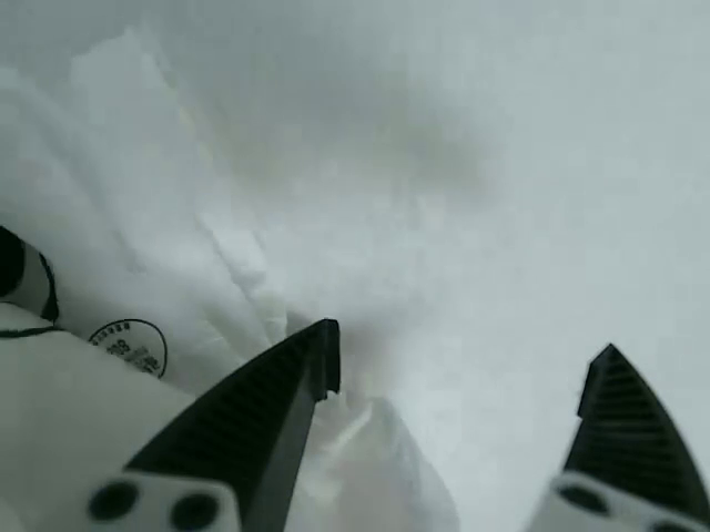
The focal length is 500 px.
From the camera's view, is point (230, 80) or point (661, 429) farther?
point (230, 80)

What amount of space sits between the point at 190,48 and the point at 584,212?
128 mm

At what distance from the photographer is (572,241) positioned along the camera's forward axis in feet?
0.529

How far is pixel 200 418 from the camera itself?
0.094 meters

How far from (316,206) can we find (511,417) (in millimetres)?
108

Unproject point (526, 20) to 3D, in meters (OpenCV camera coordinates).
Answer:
(0.049, -0.065, 0.139)

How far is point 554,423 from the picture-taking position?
189mm

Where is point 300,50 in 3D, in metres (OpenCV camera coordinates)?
(-0.014, -0.059, 0.144)

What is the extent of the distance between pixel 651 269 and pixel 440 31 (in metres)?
0.101

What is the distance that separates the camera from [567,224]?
159 mm

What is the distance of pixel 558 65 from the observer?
0.143 meters

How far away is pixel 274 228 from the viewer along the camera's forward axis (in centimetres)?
16.5

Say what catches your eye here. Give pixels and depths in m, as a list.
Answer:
- small round black stamp (132, 347): 0.182 m

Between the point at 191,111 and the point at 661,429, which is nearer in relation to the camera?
the point at 661,429

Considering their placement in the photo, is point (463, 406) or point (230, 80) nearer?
point (230, 80)

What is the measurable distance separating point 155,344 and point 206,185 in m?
0.063

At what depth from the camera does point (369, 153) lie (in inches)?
6.05

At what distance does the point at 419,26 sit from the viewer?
0.141 meters
